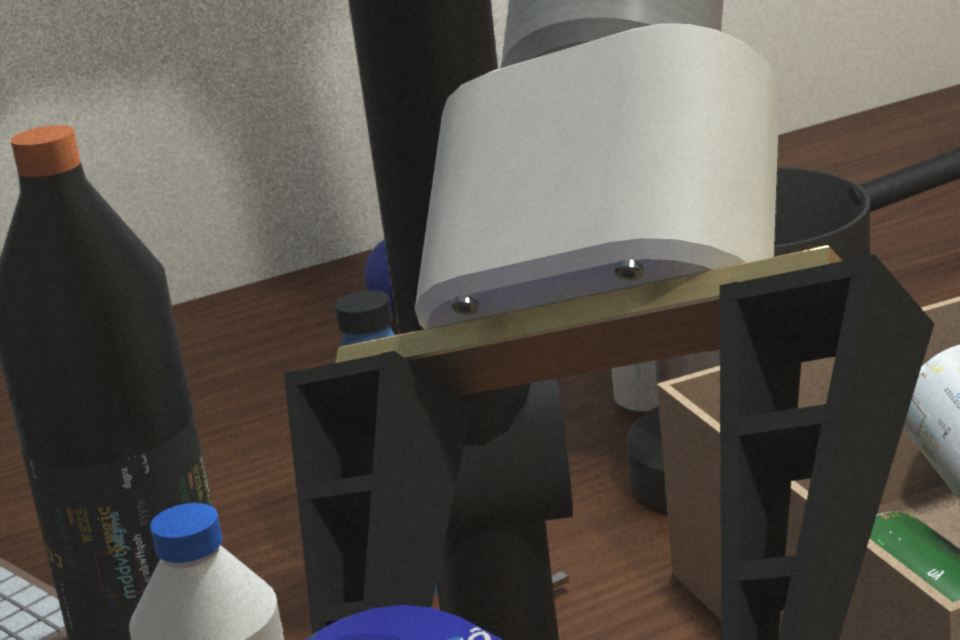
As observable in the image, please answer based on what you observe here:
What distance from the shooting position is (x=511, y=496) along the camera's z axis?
27.61 inches

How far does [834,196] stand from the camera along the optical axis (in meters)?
1.284

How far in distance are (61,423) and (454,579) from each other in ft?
0.741

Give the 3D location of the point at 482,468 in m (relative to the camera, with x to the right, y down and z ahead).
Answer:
(0.001, 0.060, 0.696)

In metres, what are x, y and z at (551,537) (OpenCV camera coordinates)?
(0.043, 0.130, 1.033)

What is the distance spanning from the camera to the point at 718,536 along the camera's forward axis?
2.980 feet

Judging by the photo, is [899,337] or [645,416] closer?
[899,337]

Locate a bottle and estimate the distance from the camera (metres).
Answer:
(92,385), 0.826 metres

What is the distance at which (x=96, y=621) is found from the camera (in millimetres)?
880

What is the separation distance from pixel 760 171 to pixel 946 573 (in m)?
0.570

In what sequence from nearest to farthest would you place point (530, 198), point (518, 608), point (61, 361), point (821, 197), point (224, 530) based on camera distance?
point (530, 198)
point (518, 608)
point (61, 361)
point (224, 530)
point (821, 197)

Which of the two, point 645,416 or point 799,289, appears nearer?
point 799,289

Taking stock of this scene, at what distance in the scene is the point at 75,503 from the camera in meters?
0.852

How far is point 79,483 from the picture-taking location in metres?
0.846

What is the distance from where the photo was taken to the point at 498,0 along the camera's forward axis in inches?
59.05

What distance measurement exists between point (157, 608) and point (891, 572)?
323 mm

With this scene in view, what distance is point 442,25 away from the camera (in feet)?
1.969

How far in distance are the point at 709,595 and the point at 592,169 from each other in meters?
0.670
